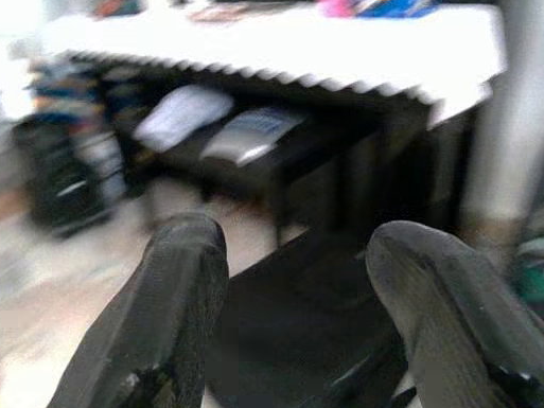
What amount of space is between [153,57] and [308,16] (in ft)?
1.448

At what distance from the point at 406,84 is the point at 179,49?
58.5cm

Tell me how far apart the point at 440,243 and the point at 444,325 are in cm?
1.7

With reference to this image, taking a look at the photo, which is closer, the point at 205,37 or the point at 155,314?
the point at 155,314

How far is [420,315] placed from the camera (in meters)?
0.076

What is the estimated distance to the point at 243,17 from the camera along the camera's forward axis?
107.9 cm

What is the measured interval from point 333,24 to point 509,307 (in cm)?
92.7

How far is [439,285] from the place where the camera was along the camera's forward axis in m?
0.071

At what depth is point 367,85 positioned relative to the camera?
32.35 inches

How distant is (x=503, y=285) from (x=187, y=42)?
1097 mm

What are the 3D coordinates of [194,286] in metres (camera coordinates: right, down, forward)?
(-0.012, 0.013, 0.070)

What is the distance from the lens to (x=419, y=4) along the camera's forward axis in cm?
89.6

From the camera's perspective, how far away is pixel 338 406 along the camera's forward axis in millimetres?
815

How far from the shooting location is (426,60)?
30.19 inches

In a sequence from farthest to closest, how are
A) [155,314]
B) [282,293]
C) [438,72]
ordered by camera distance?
[282,293] > [438,72] > [155,314]

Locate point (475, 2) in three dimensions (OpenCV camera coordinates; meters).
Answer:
(0.429, -0.425, 0.912)

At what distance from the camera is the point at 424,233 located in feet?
0.278

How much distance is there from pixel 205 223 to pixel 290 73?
874 millimetres

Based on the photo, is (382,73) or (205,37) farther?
(205,37)

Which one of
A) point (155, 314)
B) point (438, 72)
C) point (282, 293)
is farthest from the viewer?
point (282, 293)

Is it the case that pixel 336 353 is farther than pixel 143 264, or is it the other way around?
pixel 336 353

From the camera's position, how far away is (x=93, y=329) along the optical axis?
0.068 metres

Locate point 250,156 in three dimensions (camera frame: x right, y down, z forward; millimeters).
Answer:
(-51, -113, 1050)
